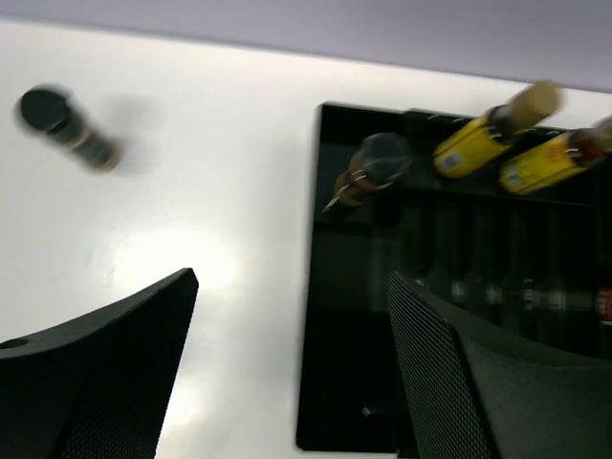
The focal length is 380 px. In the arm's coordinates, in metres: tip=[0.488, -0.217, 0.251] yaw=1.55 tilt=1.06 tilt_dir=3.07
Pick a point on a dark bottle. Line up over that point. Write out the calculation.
Dark bottle: at (45, 110)
Going straight down, the gripper lands at: (277, 290)
Gap right in the image ≈ -0.183 m
Gap up in the image ≈ 0.129 m
Image right, in the arm's axes = (cos(yaw), sin(yaw)) = (cos(1.55), sin(1.55)) = (0.021, 1.000)
Image up, in the arm's axes = (-sin(yaw), cos(yaw)) = (-1.000, 0.021)
Move = gap right × image right + gap up × image up = -0.183 × (0.021, 1.000) + 0.129 × (-1.000, 0.021) = (-0.133, -0.180) m
Target = tip + move = (0.488, -0.217) + (-0.133, -0.180) = (0.355, -0.397) m
Length of the move = √((-0.133)² + (-0.180)²) = 0.224 m
Lined up to begin with (within 0.02 m)? 0.224 ≥ 0.02, so no
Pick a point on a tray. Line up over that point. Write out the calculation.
Tray: at (509, 239)
Going straight down, the gripper lands at: (277, 290)
Gap right in the image ≈ 0.250 m
Gap up in the image ≈ 0.058 m
Image right, in the arm's axes = (cos(yaw), sin(yaw)) = (cos(1.55), sin(1.55)) = (0.021, 1.000)
Image up, in the arm's axes = (-sin(yaw), cos(yaw)) = (-1.000, 0.021)
Move = gap right × image right + gap up × image up = 0.250 × (0.021, 1.000) + 0.058 × (-1.000, 0.021) = (-0.053, 0.251) m
Target = tip + move = (0.488, -0.217) + (-0.053, 0.251) = (0.435, 0.034) m
Length of the move = √((-0.053)² + 0.251²) = 0.257 m
Lined up to begin with (within 0.02 m)? 0.257 ≥ 0.02, so no
